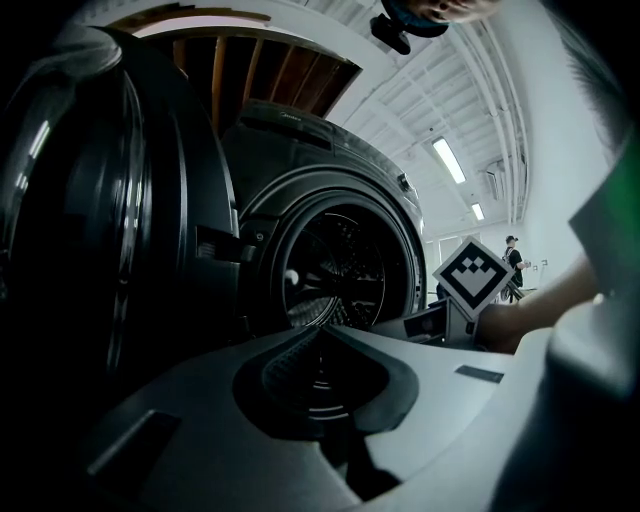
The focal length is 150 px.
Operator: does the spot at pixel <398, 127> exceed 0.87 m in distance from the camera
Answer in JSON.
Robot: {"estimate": true}
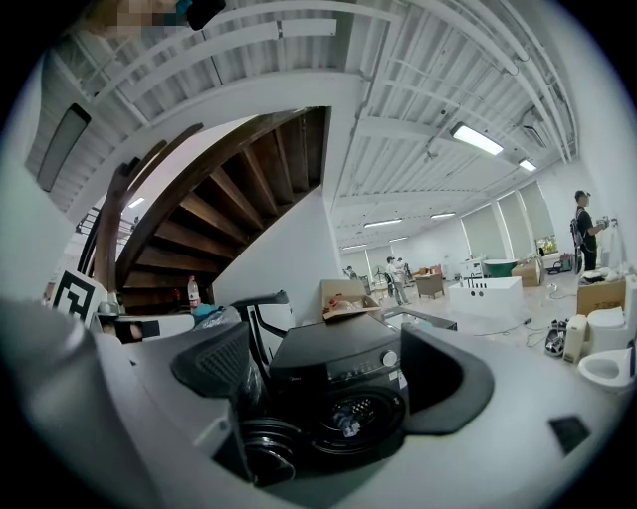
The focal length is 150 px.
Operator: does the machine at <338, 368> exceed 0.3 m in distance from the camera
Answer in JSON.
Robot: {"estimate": true}
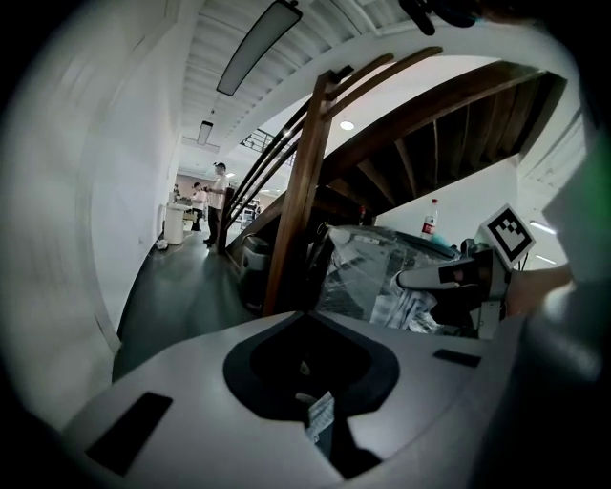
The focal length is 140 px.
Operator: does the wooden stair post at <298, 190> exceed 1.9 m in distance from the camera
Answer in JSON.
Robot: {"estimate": false}
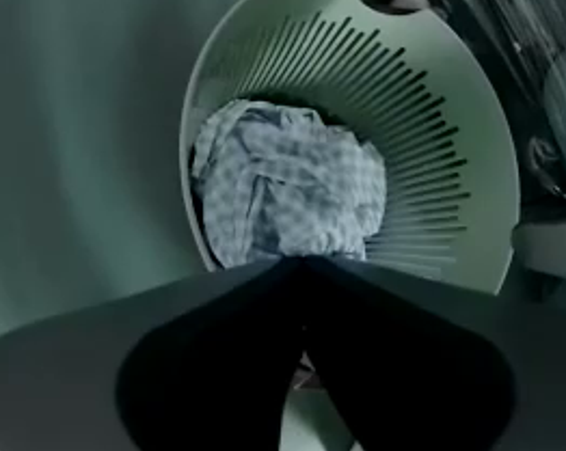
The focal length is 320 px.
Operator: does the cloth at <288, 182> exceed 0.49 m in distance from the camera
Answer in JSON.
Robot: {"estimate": false}
